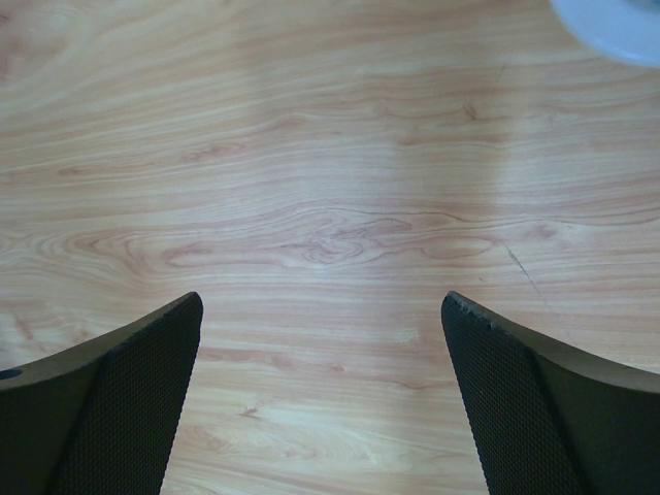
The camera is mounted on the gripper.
Operator: depth of pixel [121, 276]
Report lengths in centimetres. Number only.
Robot: 36.5
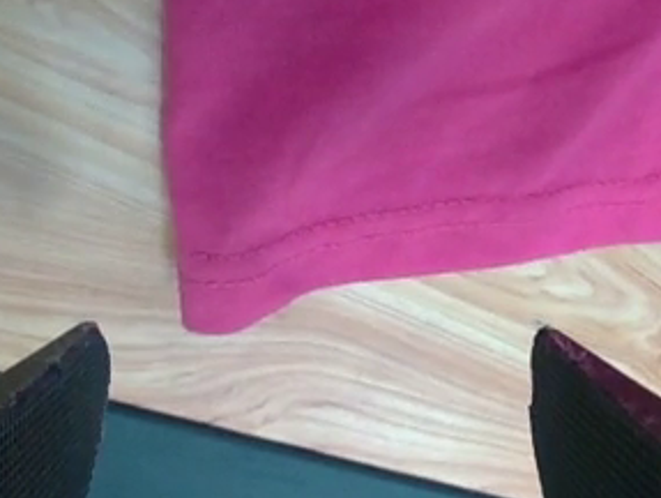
Operator: depth of pixel [305, 293]
Report lengths in centimetres. Number only.
Robot: 19.1
